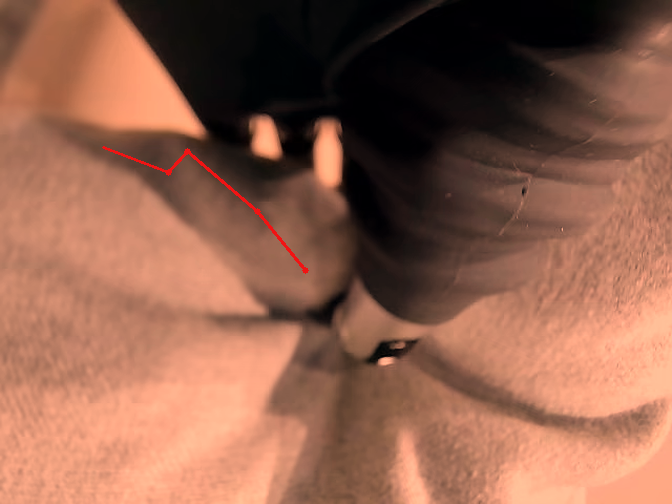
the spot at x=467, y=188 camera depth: 6 cm.
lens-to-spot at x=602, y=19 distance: 4 cm.
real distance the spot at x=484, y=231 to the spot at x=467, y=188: 1 cm.
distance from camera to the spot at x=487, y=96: 5 cm.
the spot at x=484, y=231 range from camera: 7 cm.
